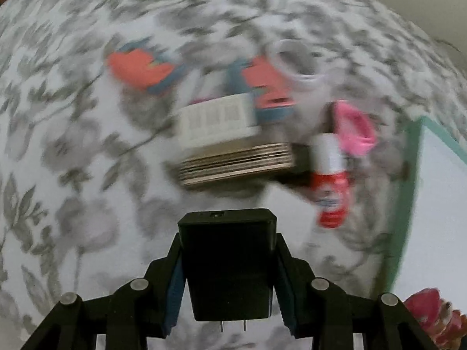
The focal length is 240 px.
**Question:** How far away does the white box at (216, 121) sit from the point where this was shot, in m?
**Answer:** 0.15

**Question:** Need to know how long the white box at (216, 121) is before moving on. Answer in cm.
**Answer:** 6

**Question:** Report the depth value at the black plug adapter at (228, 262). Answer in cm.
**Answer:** 10

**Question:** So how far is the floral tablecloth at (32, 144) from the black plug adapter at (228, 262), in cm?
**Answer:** 23

